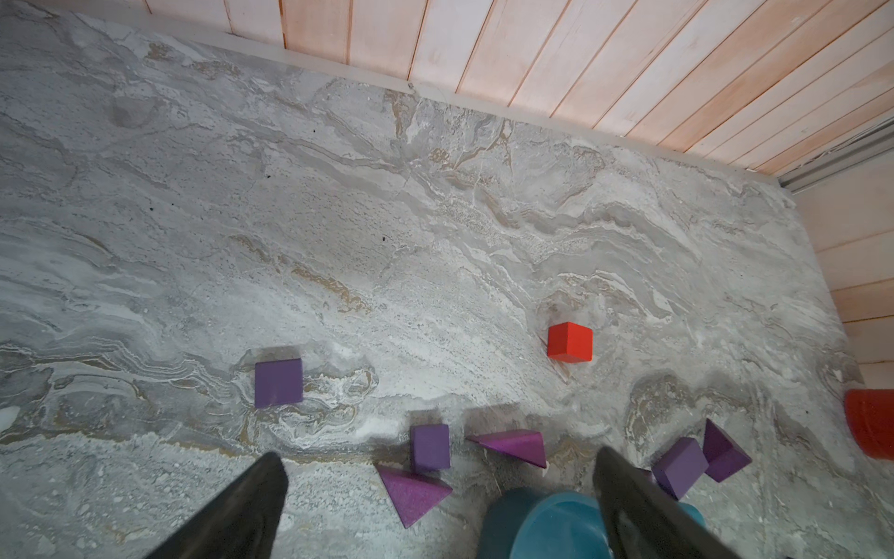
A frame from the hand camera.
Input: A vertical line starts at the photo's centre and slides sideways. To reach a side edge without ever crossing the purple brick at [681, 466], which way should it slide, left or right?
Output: left
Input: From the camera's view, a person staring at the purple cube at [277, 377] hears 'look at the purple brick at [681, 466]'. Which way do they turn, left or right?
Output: right
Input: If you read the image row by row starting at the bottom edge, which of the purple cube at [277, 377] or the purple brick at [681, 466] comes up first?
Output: the purple brick
